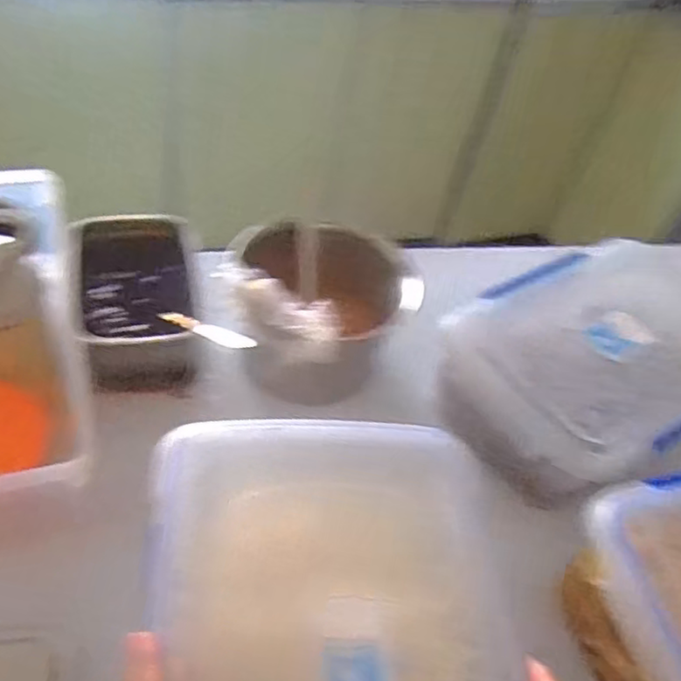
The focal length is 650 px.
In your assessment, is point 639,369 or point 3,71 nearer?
point 639,369

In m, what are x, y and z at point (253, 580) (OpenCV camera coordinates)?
(-0.060, 0.164, 0.422)

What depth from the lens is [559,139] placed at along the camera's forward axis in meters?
2.023

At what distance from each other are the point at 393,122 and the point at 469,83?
20.8 centimetres

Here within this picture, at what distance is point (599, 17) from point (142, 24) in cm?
110.7

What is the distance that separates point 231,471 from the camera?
1.523 ft

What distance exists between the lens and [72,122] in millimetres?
1640

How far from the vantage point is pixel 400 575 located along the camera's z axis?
0.442 metres

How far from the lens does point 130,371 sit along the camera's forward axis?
2.159ft

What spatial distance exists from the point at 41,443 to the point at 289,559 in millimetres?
240

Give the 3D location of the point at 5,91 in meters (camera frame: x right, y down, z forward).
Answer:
(-0.786, -0.571, 1.535)

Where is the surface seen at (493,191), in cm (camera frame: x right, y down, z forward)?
(43.3, -41.9, 208.5)

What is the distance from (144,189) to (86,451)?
4.586 feet

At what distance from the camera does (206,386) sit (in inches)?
27.07

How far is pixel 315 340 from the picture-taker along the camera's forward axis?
0.581 metres

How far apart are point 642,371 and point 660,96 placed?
151.8 cm

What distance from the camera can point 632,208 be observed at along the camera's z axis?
2060mm

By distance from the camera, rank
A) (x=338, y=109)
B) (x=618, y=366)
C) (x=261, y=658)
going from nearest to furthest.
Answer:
(x=261, y=658) < (x=618, y=366) < (x=338, y=109)

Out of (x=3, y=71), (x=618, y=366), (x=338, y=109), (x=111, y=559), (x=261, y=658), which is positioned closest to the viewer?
(x=261, y=658)

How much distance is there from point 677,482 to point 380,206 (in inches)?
60.97

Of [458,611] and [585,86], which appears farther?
[585,86]

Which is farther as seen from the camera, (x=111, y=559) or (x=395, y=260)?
(x=395, y=260)

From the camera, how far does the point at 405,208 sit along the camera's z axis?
204.8 cm
